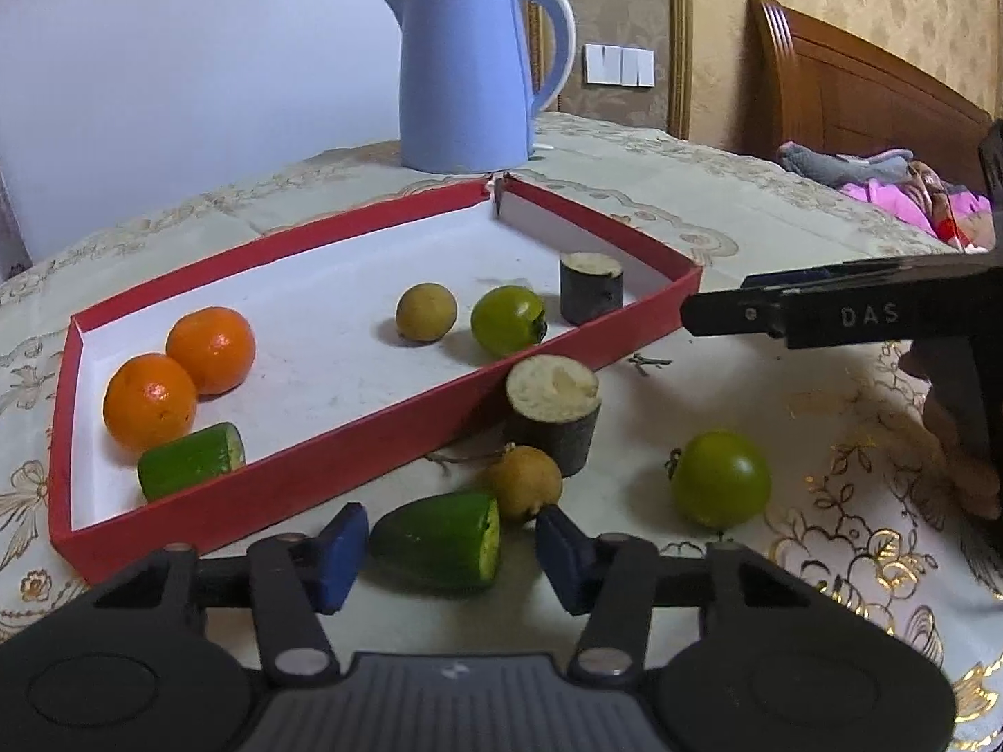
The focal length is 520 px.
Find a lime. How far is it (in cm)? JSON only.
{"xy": [509, 317], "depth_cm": 22.9}
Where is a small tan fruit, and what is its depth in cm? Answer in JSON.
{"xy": [428, 307], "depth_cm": 24.6}
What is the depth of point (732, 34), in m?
0.923
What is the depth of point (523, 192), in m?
0.358
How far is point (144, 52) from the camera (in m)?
0.768
